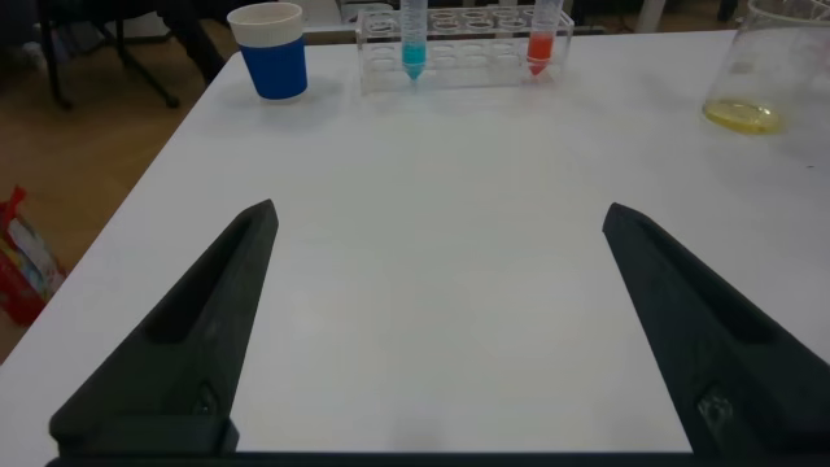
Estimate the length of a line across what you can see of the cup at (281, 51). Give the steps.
Physical size ~ 6.4 cm
Opposite edges: (243, 54), (303, 50)
Size in the image = sqrt((303 - 243)**2 + (54 - 50)**2) = 60 px
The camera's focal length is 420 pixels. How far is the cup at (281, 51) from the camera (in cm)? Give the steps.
Depth = focal length * physical size / size in the image = 420 * 6.4 / 60 = 44.8 cm
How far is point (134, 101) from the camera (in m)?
2.107
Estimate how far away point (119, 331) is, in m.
0.272
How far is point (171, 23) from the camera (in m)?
1.834
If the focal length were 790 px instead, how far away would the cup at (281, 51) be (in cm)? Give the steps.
Depth = focal length * physical size / size in the image = 790 * 6.4 / 60 = 84.3 cm
